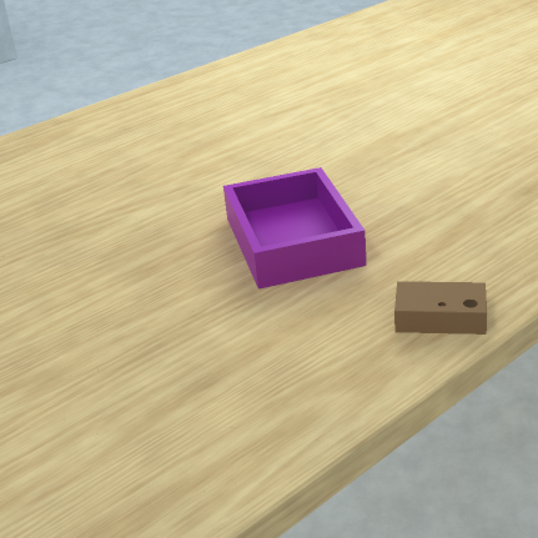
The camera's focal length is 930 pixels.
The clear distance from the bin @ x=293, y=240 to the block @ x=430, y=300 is 6.3 cm.
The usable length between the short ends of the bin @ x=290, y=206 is 11.8 cm.
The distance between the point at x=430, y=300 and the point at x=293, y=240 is 13.5 cm.
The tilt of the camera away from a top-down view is 58 degrees.
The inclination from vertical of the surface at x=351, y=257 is 0 degrees.
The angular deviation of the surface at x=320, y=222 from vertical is 90 degrees.
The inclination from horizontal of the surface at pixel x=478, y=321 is 90 degrees.
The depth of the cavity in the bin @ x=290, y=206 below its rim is 2.9 cm.
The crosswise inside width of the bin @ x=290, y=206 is 8.4 cm.
